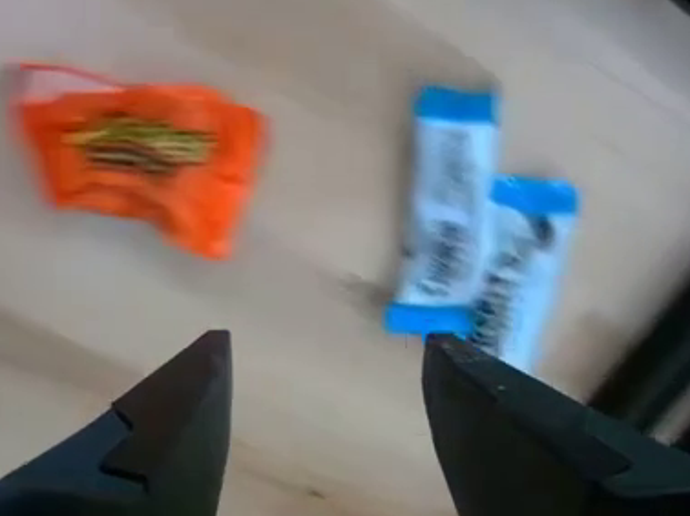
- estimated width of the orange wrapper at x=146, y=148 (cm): 4.5
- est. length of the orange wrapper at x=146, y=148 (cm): 7.7
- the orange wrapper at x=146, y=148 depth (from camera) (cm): 19.2
